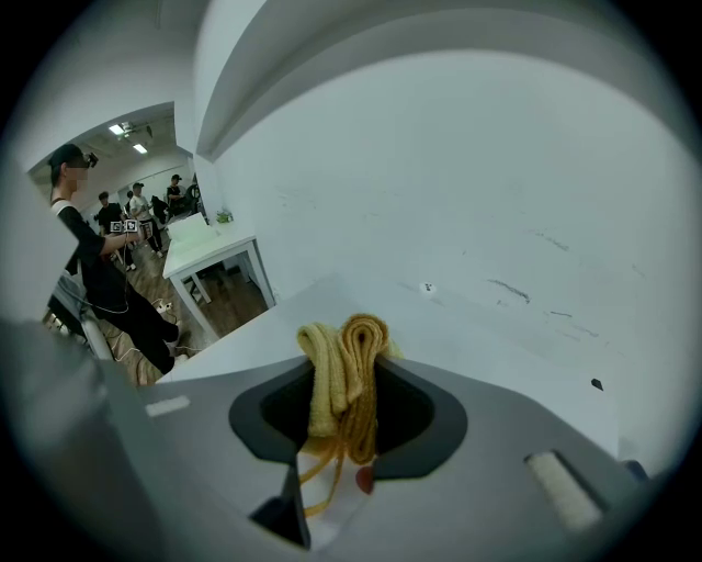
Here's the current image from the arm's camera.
relative depth the spot at 271,299 wrt the spot at 249,249 (millimeters) = 354
the spot at 326,177 depth from viewpoint (millimeters) = 382
the spot at 444,281 z distance from camera (millimeters) = 294
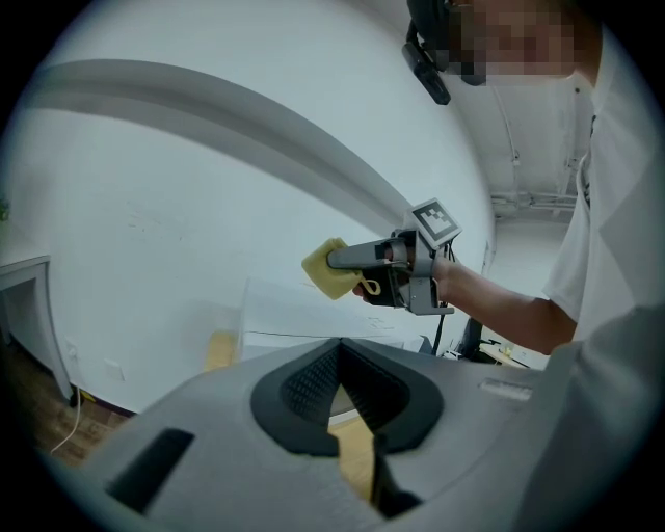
the cloth at 329,269 depth from viewpoint (millimeters) = 217
the spot at 207,299 z distance from camera (millimeters) = 454
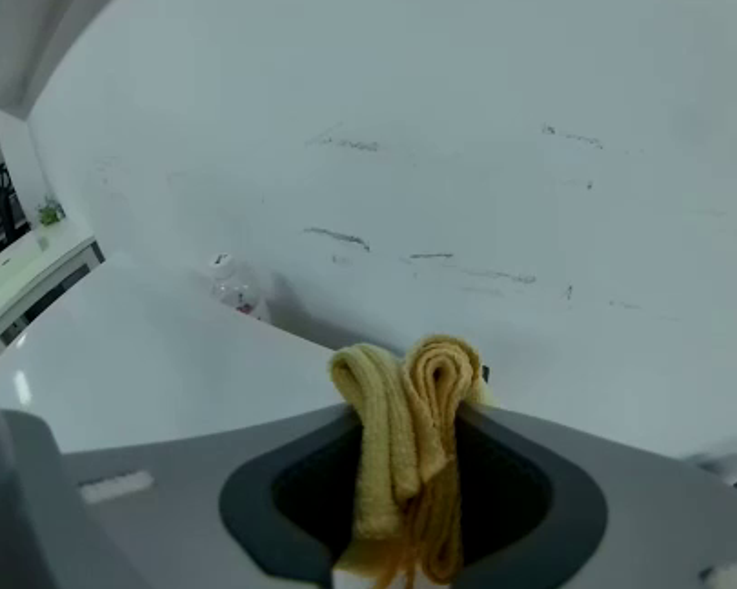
the folded yellow cloth at 406,424 depth from viewpoint (millimeters) = 86
the spot at 361,135 z distance from camera (millimeters) = 210
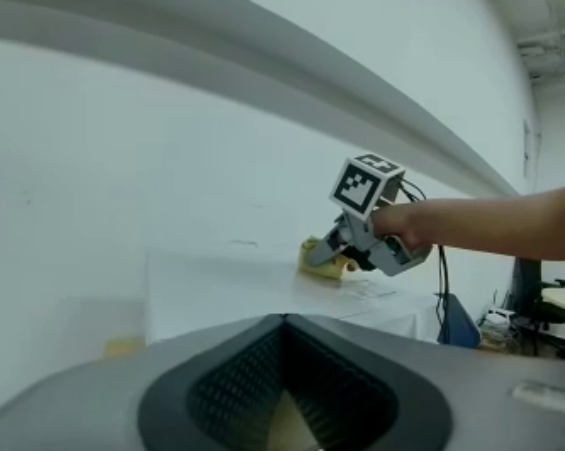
the cloth at 324,272 depth from viewpoint (millimeters) = 418
the spot at 464,192 z distance from camera (millimeters) = 1258
